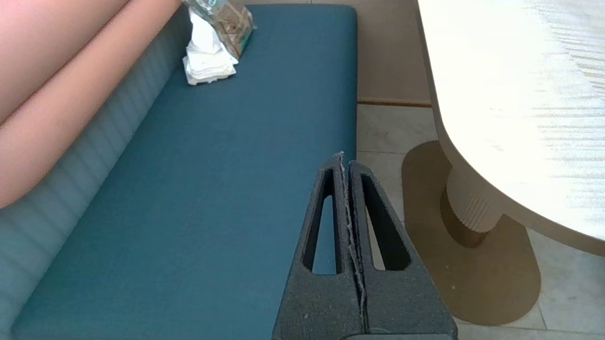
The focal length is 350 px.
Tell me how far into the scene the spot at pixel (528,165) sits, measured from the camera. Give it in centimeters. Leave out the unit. 33.0
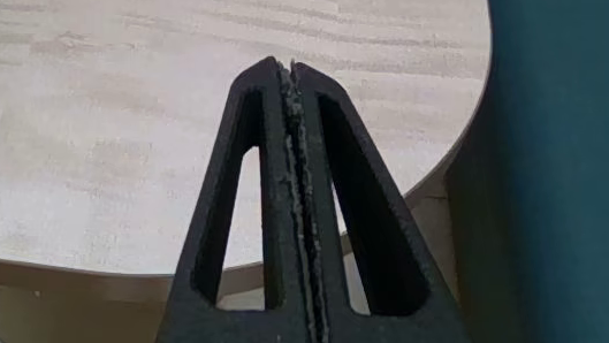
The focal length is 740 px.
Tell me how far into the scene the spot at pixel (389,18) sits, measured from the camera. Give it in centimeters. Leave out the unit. 34.8
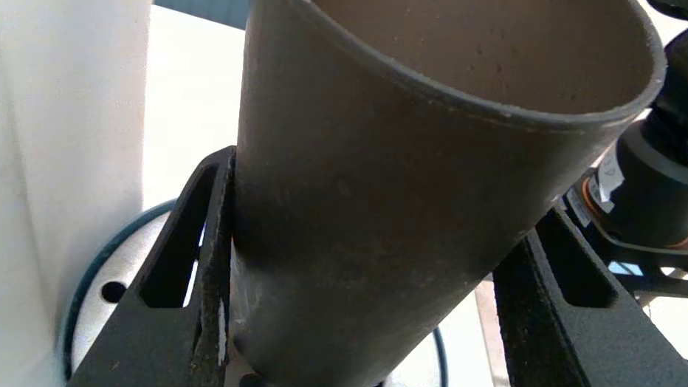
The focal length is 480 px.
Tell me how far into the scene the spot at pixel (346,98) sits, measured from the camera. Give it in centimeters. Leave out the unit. 7.7
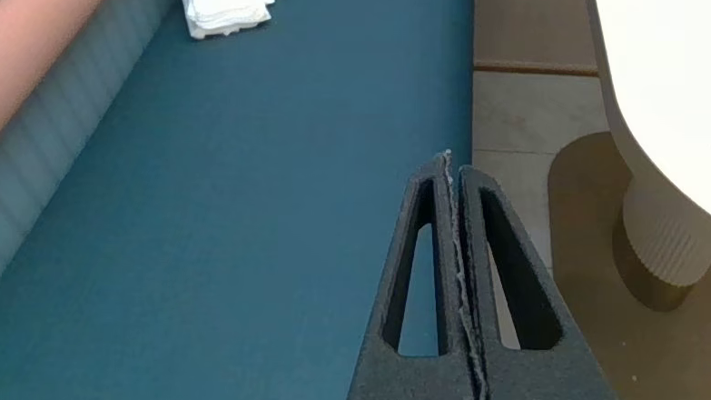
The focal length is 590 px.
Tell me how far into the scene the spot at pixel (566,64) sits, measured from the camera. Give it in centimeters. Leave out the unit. 154.5
